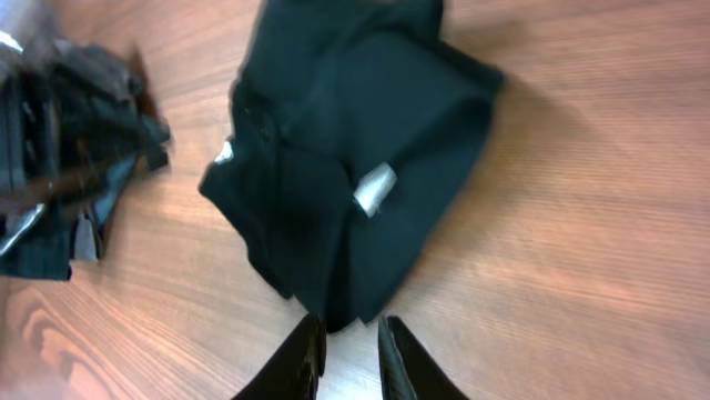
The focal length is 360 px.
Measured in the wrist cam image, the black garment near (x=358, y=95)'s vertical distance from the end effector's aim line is 3.8 centimeters up.
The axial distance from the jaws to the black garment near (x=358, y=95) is 14.8 centimeters.
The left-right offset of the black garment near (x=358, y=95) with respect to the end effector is 0.3 centimeters right.
